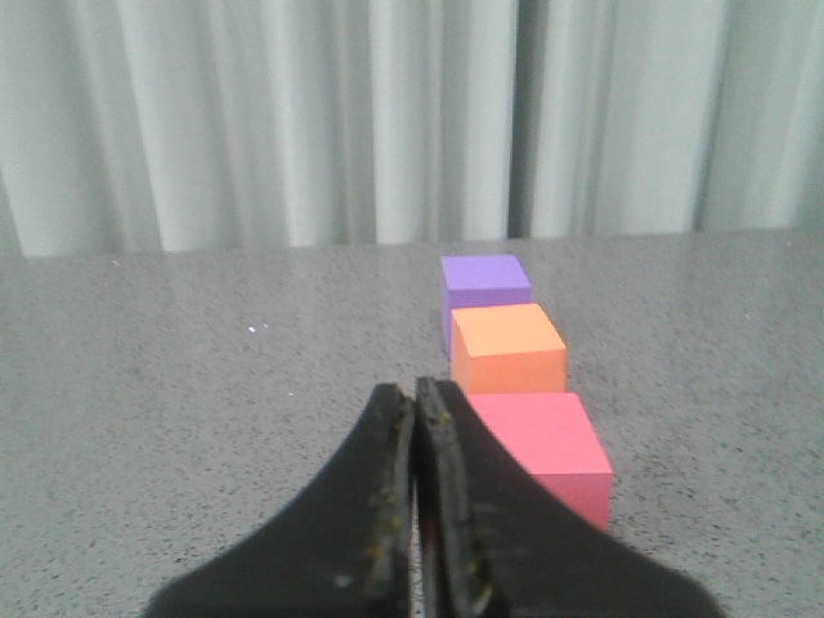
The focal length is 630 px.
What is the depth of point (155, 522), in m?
0.34
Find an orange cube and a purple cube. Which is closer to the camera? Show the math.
Orange cube: pixel (507, 346), depth ≈ 38.0 cm
Purple cube: pixel (477, 280), depth ≈ 47.3 cm
Comparison: 38.0 < 47.3
Closer to the camera: orange cube
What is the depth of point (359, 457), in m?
0.09
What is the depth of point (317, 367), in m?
0.48
